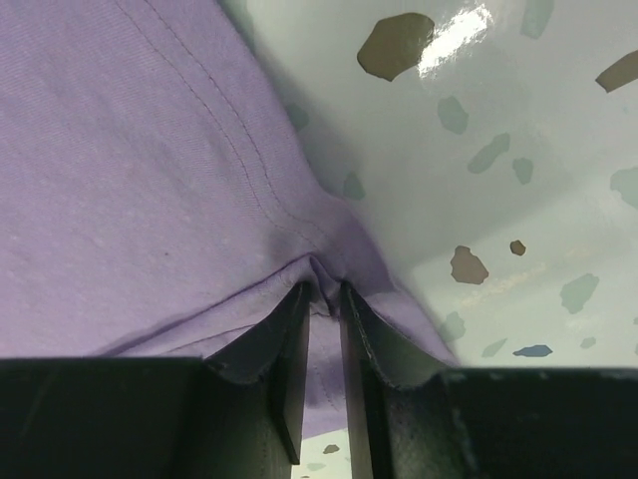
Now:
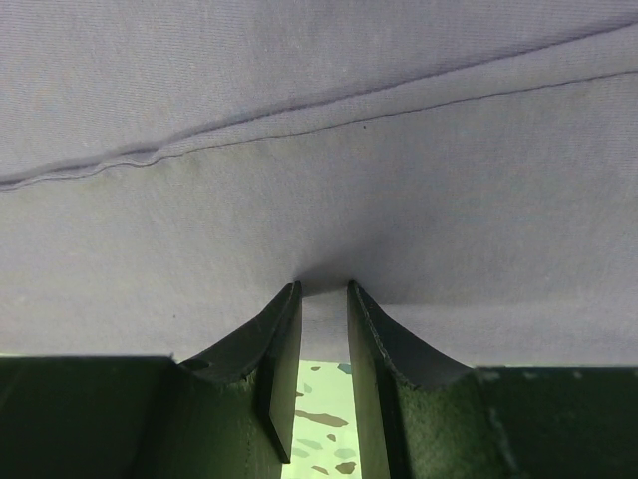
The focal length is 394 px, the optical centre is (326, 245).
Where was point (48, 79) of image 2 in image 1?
out of view
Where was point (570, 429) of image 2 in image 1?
on the gripper
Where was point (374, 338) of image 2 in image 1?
on the gripper
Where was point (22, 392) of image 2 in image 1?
on the gripper
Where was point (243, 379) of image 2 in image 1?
on the gripper
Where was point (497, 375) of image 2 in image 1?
on the gripper
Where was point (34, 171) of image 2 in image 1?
out of view
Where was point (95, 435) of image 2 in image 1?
on the gripper
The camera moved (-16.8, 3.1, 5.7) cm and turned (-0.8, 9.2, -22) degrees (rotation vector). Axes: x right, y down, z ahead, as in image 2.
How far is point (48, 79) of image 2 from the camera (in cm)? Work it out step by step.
Same point in image 1: out of view, so can't triangulate
Depth by eye ≈ 12.1 cm
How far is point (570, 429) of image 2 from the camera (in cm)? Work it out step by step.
Same point in image 1: it moves with the camera, so can't triangulate
Depth by eye ≈ 3.0 cm
